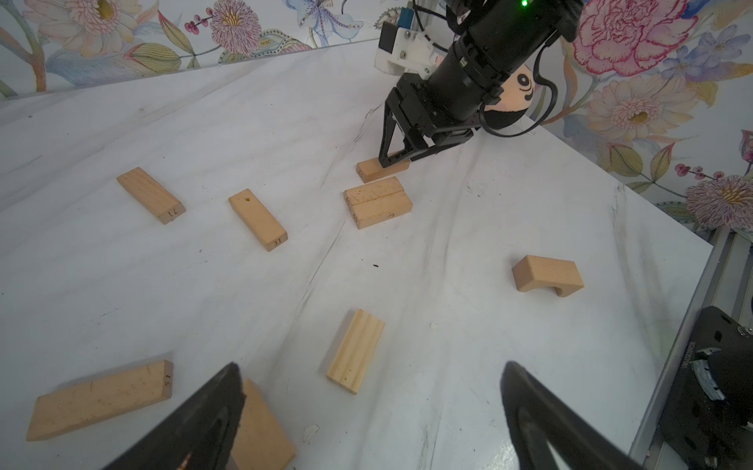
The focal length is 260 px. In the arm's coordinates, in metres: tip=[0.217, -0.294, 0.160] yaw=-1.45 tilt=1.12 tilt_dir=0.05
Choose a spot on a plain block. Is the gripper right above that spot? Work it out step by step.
Plain block: at (87, 404)
Where the gripper would land: (341, 414)
Offset right in the picture ≈ -0.177 m
Offset up in the picture ≈ 0.004 m
Picture right, in the arm's axes = (cos(yaw), sin(yaw)) = (cos(-1.45), sin(-1.45)) = (0.121, -0.993)
Picture up, in the arm's axes = (-sin(yaw), cos(yaw)) = (0.993, 0.121)
Move = offset right × picture right + offset up × picture up = -0.177 × (0.121, -0.993) + 0.004 × (0.993, 0.121) = (-0.017, 0.176) m
New position = tip + move = (0.217, -0.294) + (-0.017, 0.176) = (0.200, -0.118) m
Distance to move = √((-0.017)² + 0.176²) = 0.177 m
Lined up (within 0.02 m)? 0.177 ≥ 0.02, so no
